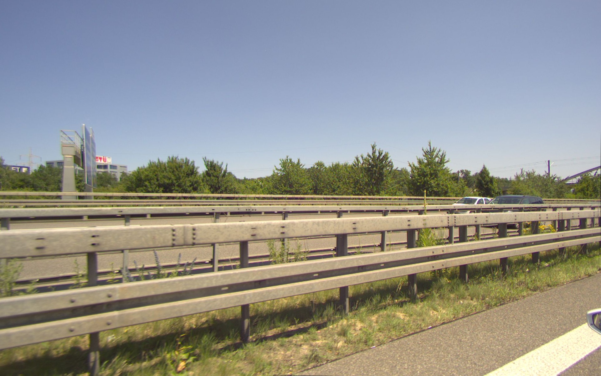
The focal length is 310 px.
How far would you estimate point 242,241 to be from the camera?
3082 millimetres

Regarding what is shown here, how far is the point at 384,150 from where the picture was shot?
33647mm

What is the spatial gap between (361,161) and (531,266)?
1100 inches

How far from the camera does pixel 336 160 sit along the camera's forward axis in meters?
52.4

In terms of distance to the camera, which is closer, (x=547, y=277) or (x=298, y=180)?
(x=547, y=277)

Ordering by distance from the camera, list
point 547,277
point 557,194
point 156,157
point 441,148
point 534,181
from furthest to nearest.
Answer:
point 557,194 > point 534,181 > point 156,157 > point 441,148 > point 547,277

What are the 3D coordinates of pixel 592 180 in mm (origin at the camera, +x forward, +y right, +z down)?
(62948, 59064, -2023)

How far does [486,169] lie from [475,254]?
1907 inches

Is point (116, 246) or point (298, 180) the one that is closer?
point (116, 246)

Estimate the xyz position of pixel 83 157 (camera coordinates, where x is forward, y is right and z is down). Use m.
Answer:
(25.06, -17.85, -2.60)

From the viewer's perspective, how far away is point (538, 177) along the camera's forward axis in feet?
173

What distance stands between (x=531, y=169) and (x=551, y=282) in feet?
195

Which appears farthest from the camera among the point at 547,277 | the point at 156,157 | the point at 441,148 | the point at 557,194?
the point at 557,194

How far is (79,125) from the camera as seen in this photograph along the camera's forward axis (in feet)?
83.3

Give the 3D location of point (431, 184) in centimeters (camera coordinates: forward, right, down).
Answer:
(3821, 1592, -67)

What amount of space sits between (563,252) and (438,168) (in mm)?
33536

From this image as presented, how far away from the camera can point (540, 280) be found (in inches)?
213

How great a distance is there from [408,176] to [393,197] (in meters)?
7.77

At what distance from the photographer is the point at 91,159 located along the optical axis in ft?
103

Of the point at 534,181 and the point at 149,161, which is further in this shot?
the point at 534,181

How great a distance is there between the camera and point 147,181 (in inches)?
1458

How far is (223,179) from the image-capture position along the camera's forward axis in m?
43.2

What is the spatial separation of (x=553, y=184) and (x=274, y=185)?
166 feet
